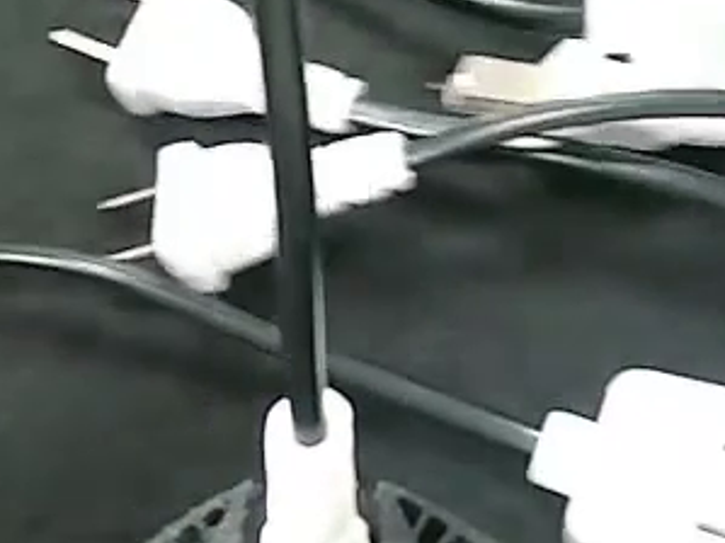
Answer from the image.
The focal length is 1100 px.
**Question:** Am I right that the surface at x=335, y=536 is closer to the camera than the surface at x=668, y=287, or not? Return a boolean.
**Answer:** True

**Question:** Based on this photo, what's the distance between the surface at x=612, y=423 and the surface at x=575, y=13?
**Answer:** It comes to 7.6 centimeters.

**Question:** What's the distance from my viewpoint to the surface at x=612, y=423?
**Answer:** It's about 15.4 centimeters away.

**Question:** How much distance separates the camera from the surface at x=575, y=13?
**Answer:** Around 19.3 centimeters.

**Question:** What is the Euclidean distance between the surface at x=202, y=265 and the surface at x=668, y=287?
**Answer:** I'd say 7.4 centimeters.

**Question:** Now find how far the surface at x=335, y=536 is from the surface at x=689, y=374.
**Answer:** Roughly 7.9 centimeters in a straight line.

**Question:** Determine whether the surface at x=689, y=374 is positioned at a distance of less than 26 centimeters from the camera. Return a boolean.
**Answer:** True

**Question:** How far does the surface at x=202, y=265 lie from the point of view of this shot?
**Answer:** Its depth is about 17.4 centimeters.

